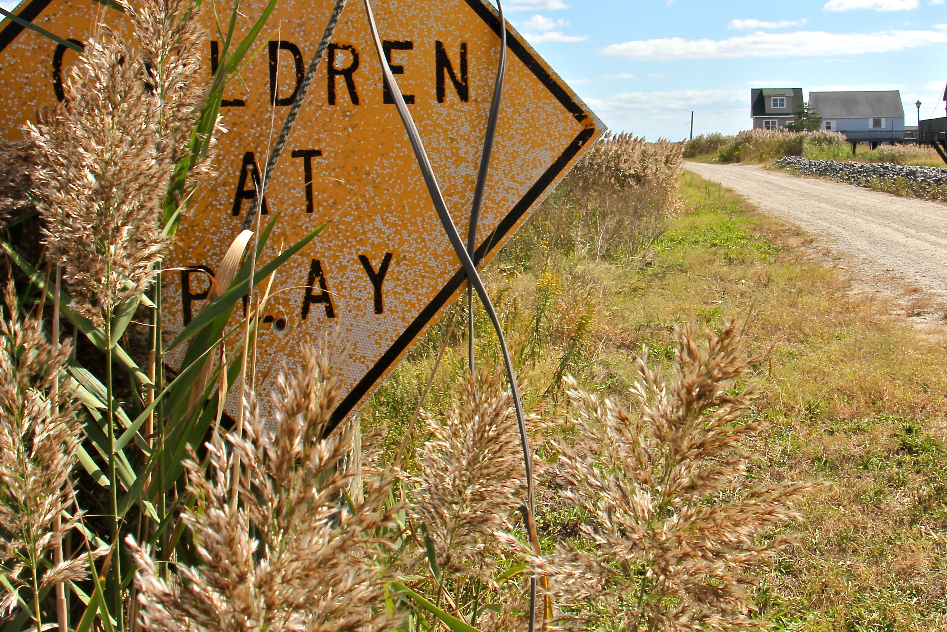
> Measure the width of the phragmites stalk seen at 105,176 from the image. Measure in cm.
~12.6cm
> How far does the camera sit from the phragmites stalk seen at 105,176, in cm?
~95.1cm
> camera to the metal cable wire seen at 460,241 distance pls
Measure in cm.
~106.3cm
